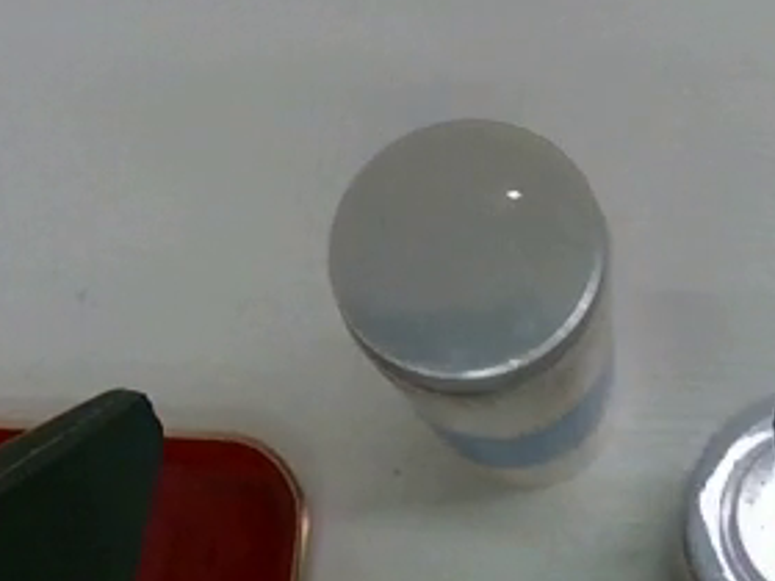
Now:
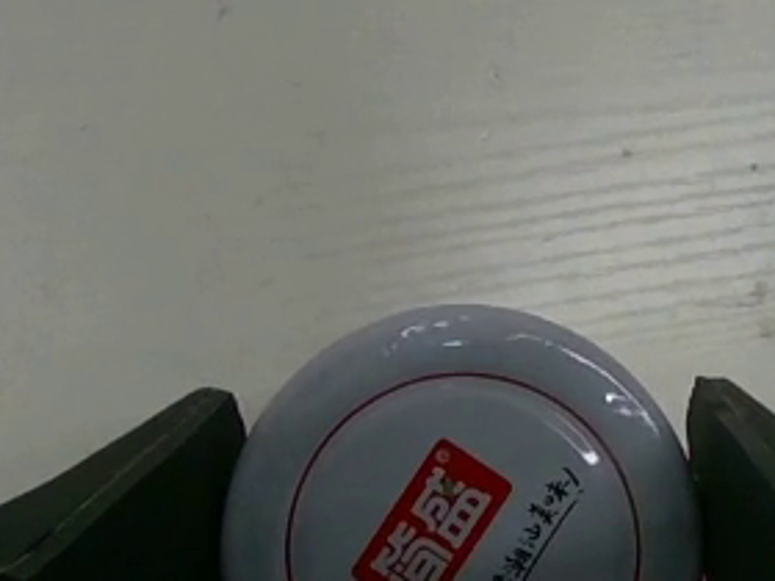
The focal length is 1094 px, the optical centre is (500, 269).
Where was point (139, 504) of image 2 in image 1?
on the gripper
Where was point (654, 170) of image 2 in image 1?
out of view
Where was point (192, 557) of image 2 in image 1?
on the gripper
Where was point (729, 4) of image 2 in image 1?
out of view
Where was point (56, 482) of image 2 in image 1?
on the gripper
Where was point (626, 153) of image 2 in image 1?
out of view
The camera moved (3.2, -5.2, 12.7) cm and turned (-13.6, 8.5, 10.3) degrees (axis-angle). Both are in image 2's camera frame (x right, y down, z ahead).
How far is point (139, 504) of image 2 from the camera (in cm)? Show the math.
In image 1: it moves with the camera, so can't triangulate
Depth: about 10.8 cm
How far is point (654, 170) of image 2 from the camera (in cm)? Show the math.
In image 1: out of view, so can't triangulate
Depth: about 23.6 cm
